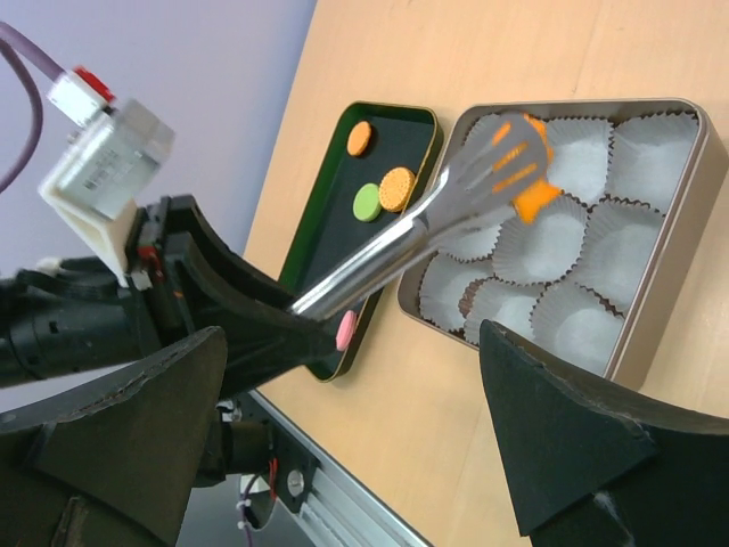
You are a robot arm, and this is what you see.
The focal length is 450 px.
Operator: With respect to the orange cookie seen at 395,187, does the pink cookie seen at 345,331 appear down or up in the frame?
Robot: Down.
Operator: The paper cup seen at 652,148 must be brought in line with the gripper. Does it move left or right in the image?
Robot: Left.
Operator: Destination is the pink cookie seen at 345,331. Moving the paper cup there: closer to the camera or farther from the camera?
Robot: Farther.
